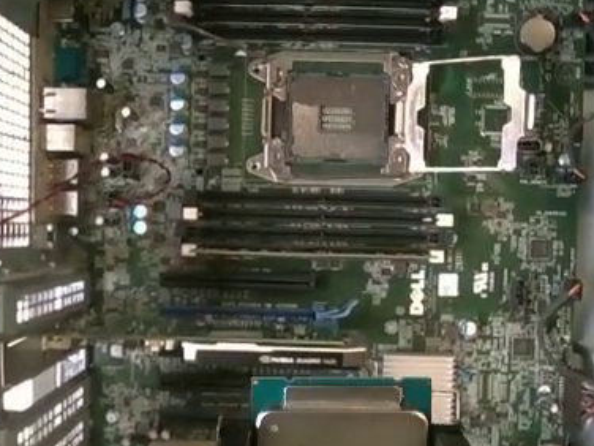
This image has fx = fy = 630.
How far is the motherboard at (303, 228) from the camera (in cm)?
36.8
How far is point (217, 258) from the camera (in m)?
0.365
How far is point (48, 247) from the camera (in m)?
0.340
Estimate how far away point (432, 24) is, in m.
0.354
